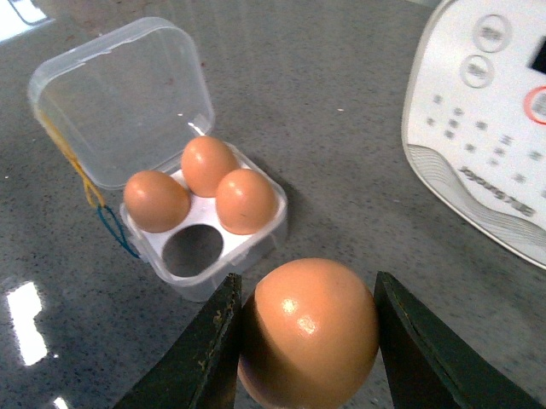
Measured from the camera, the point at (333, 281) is 0.092 m away.
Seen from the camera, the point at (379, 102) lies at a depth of 0.342 m.
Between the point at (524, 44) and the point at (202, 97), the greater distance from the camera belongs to the point at (202, 97).
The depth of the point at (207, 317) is 0.077 m.
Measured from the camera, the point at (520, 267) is 0.221 m away.
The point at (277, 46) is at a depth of 0.444 m.
